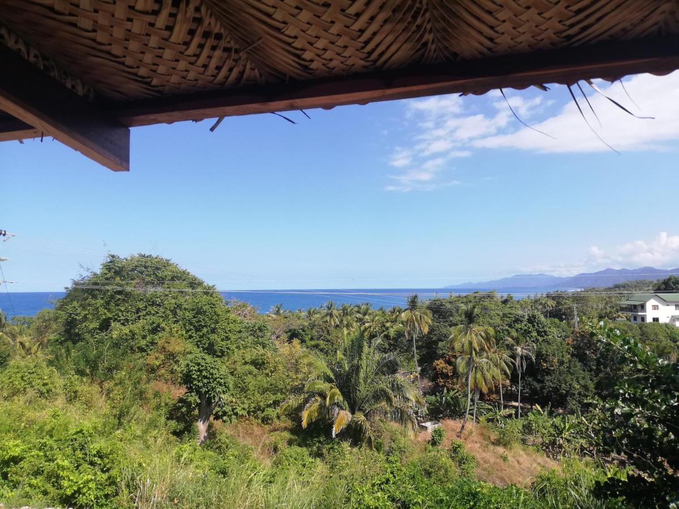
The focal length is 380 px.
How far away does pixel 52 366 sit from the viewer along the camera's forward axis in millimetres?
9711

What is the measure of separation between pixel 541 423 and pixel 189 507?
707 inches

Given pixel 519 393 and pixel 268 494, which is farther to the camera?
pixel 519 393

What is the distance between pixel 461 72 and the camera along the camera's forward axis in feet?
2.20

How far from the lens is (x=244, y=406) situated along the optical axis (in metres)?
12.2

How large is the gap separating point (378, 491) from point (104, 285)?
19.4 metres

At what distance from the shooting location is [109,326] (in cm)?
1756

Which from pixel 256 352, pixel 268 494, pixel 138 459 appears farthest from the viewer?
pixel 256 352

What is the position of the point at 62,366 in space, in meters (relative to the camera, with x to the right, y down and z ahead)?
(-7.32, 2.96, 9.98)

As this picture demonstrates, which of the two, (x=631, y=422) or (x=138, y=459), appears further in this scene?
(x=138, y=459)

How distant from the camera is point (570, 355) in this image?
19.8 m

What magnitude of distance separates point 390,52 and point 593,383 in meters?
22.1

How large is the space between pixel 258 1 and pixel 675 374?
183 cm

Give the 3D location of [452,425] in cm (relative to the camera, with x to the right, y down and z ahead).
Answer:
(544, 820, 1808)

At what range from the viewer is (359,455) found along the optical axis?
31.7ft

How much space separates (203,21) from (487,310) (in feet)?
96.8

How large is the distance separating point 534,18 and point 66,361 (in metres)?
12.8

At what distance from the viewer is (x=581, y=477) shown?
2.61 m

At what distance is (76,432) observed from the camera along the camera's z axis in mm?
3818

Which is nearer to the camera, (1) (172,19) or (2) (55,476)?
(1) (172,19)

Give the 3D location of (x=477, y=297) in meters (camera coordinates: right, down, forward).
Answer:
(10.55, 3.26, 28.78)

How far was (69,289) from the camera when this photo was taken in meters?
19.4

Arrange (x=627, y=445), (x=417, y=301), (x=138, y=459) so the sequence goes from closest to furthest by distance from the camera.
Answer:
(x=627, y=445), (x=138, y=459), (x=417, y=301)
